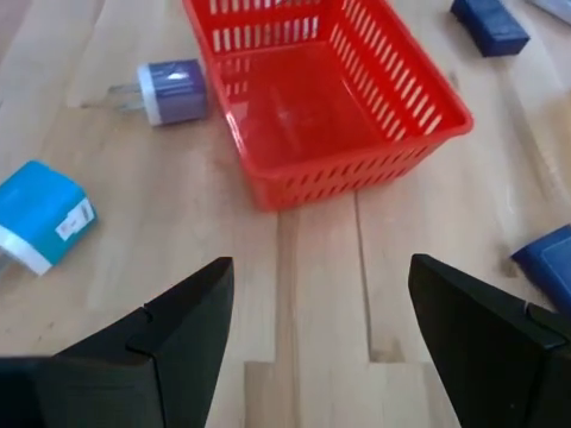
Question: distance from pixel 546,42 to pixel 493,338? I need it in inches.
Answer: That's roughly 13.8 in.

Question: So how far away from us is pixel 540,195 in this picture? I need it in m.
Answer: About 0.237 m.

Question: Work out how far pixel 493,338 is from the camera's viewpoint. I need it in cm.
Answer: About 6.9 cm from the camera.

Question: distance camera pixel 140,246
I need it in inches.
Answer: I'd estimate 7.8 in.

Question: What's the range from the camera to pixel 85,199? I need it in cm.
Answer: Somewhere near 18.1 cm.

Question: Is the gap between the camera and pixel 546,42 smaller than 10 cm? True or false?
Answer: False.

